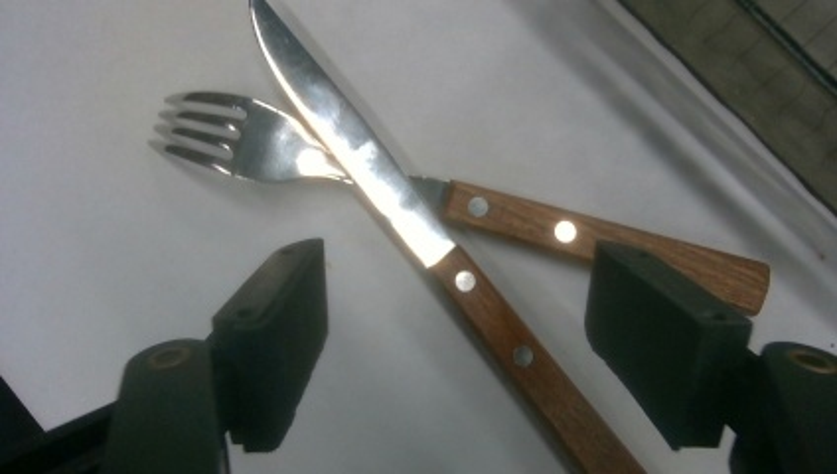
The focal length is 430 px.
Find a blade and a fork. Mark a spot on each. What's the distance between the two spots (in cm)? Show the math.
Blade: pixel (338, 125), depth ≈ 13.8 cm
Fork: pixel (233, 133), depth ≈ 13.2 cm
Offset across the image ≈ 3.2 cm
Depth offset = 13.8 − 13.2 = 0.6 cm
Distance = √(offset across the image² + depth offset²) = √(3.2² + 0.6²) = 3.3 cm
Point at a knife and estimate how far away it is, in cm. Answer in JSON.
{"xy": [595, 449], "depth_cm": 12.2}
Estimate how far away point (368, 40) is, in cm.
14.9
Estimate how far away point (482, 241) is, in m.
0.140
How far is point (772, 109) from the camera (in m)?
0.120
